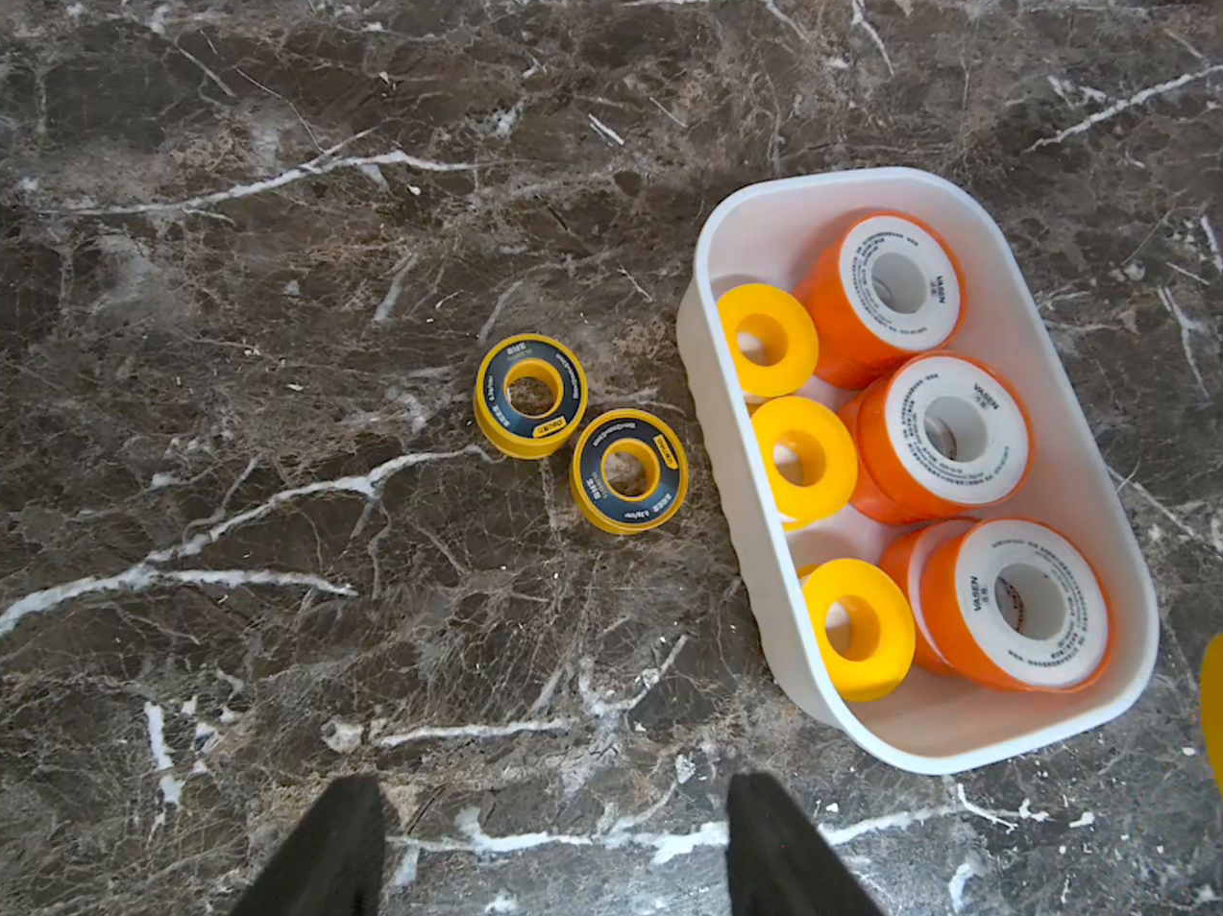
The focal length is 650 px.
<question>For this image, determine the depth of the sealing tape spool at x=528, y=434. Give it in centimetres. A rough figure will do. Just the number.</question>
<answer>31</answer>
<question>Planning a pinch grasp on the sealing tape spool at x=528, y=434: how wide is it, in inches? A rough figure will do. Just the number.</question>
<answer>2</answer>
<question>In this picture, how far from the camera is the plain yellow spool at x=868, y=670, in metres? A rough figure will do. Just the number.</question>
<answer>0.29</answer>
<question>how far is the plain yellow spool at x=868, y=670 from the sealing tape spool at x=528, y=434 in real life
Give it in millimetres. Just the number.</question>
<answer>182</answer>
